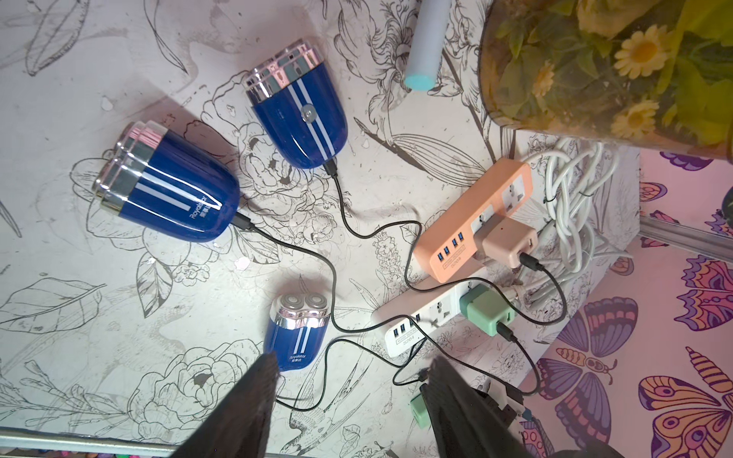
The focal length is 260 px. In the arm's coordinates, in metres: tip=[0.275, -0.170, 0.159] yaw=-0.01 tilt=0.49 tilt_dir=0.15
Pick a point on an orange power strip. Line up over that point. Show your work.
Orange power strip: at (500, 191)
Going straight down, the gripper lands at: (272, 223)
Offset right in the picture: about 0.242 m
Offset up in the picture: about 0.004 m
Picture right, in the arm's axes = (cos(yaw), sin(yaw)) = (cos(-0.01), sin(-0.01)) = (1.000, -0.010)
Picture up, in the arm's axes = (-sin(yaw), cos(yaw)) = (0.010, 1.000)
Move = offset right * picture right + offset up * picture up = 0.242 * (1.000, -0.010) + 0.004 * (0.010, 1.000) = (0.242, 0.002) m
Goal = tip + move = (0.275, -0.170) + (0.242, 0.002) = (0.517, -0.168) m
Distance to move = sqrt(0.242^2 + 0.002^2) = 0.242 m
Lined up to begin with (within 0.02 m)? 0.242 >= 0.02, so no
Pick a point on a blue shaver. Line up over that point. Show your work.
Blue shaver: at (291, 91)
Going straight down, the gripper lands at: (272, 223)
Offset right in the picture: about 0.016 m
Offset up in the picture: about 0.093 m
Picture right, in the arm's axes = (cos(yaw), sin(yaw)) = (cos(-0.01), sin(-0.01)) = (1.000, -0.010)
Picture up, in the arm's axes = (-sin(yaw), cos(yaw)) = (0.010, 1.000)
Move = offset right * picture right + offset up * picture up = 0.016 * (1.000, -0.010) + 0.093 * (0.010, 1.000) = (0.017, 0.093) m
Goal = tip + move = (0.275, -0.170) + (0.017, 0.093) = (0.292, -0.077) m
Distance to move = sqrt(0.017^2 + 0.093^2) = 0.095 m
Lined up to begin with (within 0.02 m)? 0.095 >= 0.02, so no
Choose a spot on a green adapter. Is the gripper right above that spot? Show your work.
Green adapter: at (487, 310)
Going straight down, the gripper lands at: (272, 223)
Offset right in the picture: about 0.215 m
Offset up in the picture: about -0.119 m
Picture right, in the arm's axes = (cos(yaw), sin(yaw)) = (cos(-0.01), sin(-0.01)) = (1.000, -0.010)
Picture up, in the arm's axes = (-sin(yaw), cos(yaw)) = (0.010, 1.000)
Move = offset right * picture right + offset up * picture up = 0.215 * (1.000, -0.010) + (-0.119) * (0.010, 1.000) = (0.214, -0.121) m
Goal = tip + move = (0.275, -0.170) + (0.214, -0.121) = (0.489, -0.291) m
Distance to move = sqrt(0.214^2 + (-0.121)^2) = 0.246 m
Lined up (within 0.02 m)? 0.246 >= 0.02, so no
